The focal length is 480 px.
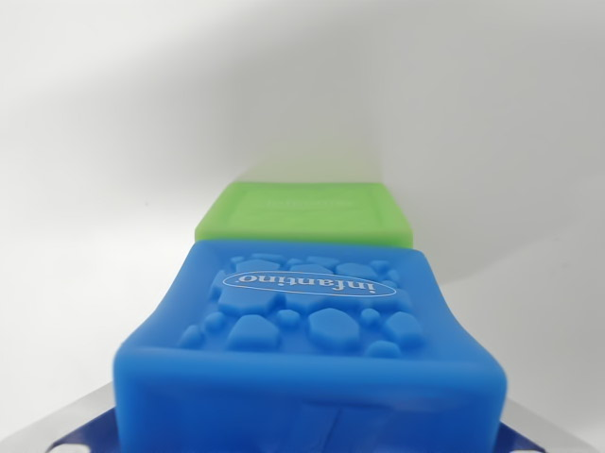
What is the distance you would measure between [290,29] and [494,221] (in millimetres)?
95

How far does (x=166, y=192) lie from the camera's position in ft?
0.548

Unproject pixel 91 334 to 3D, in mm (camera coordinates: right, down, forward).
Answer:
(-83, 41, 183)

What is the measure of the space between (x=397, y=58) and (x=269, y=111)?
44 mm

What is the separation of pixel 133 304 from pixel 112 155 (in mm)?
56

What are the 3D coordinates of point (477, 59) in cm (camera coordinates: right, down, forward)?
(5.3, -5.4, 15.3)

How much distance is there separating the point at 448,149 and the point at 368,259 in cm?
7.3

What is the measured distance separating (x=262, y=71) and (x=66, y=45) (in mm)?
63

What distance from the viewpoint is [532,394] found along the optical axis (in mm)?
189

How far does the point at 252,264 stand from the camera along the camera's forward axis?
98 millimetres

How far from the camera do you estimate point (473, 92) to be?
156 millimetres

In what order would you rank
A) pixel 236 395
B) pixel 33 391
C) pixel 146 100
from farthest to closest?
pixel 33 391 → pixel 146 100 → pixel 236 395

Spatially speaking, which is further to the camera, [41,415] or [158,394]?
[41,415]

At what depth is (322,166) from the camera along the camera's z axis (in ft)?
0.537

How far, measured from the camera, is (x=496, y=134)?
0.160 meters

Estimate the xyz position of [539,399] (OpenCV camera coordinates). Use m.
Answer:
(0.090, 0.068, 0.189)

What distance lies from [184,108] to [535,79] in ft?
0.374

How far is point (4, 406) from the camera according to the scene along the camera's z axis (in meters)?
0.194

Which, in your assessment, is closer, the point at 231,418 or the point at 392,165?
the point at 231,418

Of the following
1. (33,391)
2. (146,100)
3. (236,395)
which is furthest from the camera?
(33,391)

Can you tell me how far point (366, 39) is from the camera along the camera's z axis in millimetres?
152

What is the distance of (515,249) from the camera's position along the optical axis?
172 mm
